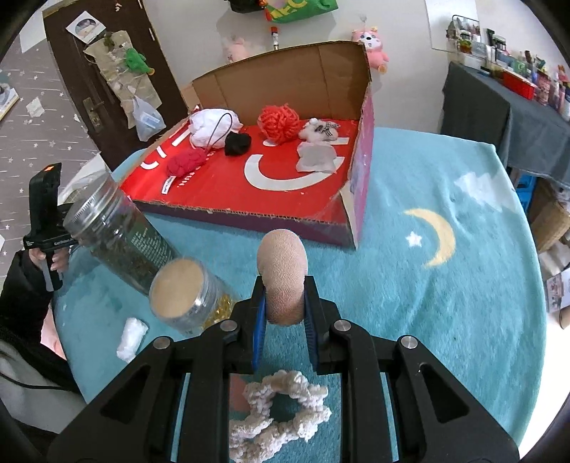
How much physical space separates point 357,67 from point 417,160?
0.543ft

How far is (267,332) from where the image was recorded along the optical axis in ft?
0.494

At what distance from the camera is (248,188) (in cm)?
26.6

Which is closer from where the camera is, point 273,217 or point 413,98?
point 273,217

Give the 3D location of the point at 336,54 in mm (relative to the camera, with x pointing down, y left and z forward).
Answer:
(-258, -79, 247)

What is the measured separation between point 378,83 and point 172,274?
4.128 feet

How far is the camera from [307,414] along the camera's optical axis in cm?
9.0

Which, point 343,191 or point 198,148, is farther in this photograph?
point 198,148

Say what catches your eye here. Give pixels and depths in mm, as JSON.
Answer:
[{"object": "cork-topped jar", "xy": [189, 299], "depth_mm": 95}, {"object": "box", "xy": [285, 53], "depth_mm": 273}, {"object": "cream knit scrunchie", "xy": [281, 410], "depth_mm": 108}, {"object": "teal blanket", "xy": [445, 285], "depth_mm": 132}]

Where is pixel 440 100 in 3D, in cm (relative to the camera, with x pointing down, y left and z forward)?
(-67.4, -84.1, 80.0)

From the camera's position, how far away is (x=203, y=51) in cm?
105.9

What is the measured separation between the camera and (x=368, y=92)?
0.698 feet

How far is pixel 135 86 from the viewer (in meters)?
1.000

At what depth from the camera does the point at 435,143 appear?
249 millimetres

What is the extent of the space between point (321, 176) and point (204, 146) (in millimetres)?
231

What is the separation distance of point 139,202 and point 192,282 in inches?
9.36

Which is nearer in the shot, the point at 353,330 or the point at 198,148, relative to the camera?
the point at 353,330

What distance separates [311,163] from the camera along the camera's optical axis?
25.3 cm
